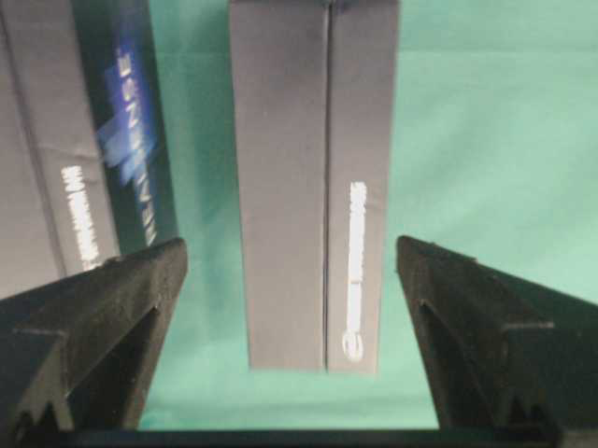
### whether the point at <63, 129> is farther from the viewer than the point at <127, 103>
No

### Determine the distance from the point at <127, 103> to the point at <455, 390>. Round it.
0.17 metres

### How far back from the lens is the point at <80, 185>? Round it.
0.21 metres

### Judging by depth only, is the point at <483, 226> nearer to the viewer than the point at <88, 390>?
No

### How far is the point at <408, 341> beyond the point at <455, 390> as seen from the camera? Round it.
0.22 metres

